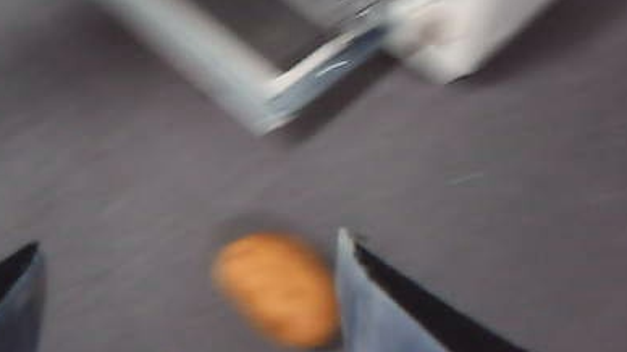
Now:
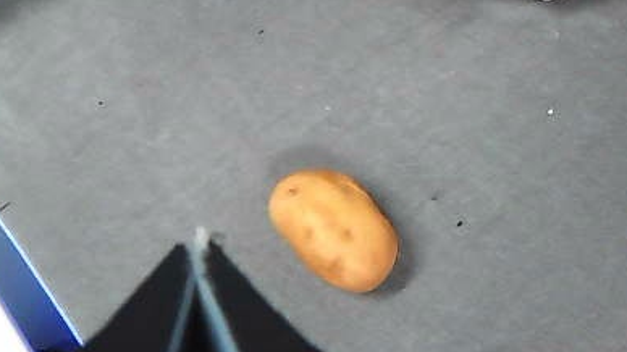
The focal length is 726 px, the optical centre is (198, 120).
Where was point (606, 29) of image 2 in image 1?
[513, 101]
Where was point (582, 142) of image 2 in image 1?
[497, 203]
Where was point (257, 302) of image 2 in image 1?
on the gripper
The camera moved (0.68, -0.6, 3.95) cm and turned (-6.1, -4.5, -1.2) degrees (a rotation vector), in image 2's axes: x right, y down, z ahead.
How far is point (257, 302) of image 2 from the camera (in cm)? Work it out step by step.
In image 1: it moves with the camera, so can't triangulate
Depth by eye ≈ 10.5 cm
